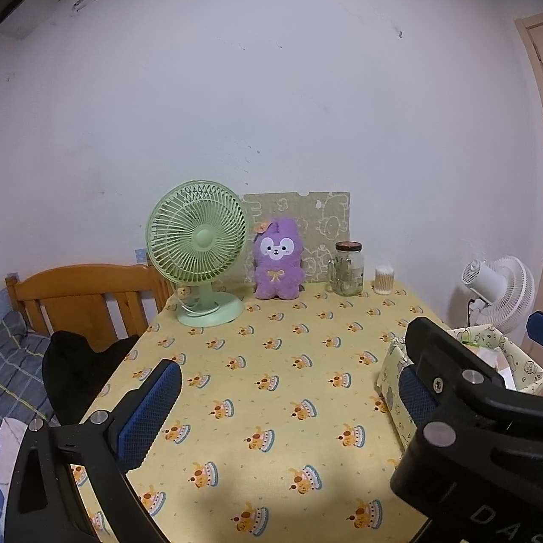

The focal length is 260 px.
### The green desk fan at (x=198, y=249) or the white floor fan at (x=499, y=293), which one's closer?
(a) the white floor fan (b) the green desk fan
b

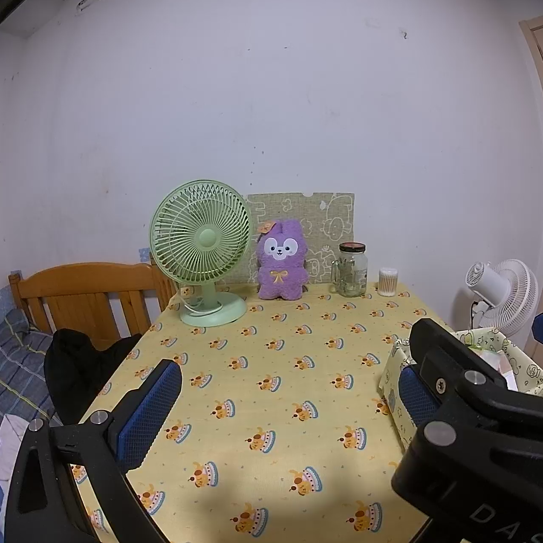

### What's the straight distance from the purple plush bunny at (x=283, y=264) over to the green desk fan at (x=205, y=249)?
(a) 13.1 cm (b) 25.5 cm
b

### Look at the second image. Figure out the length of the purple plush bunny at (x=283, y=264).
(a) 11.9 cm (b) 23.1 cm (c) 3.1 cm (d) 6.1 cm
b

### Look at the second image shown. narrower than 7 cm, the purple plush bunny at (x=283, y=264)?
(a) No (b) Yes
a

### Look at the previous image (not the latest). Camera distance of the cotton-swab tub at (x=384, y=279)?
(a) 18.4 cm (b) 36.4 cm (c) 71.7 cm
c

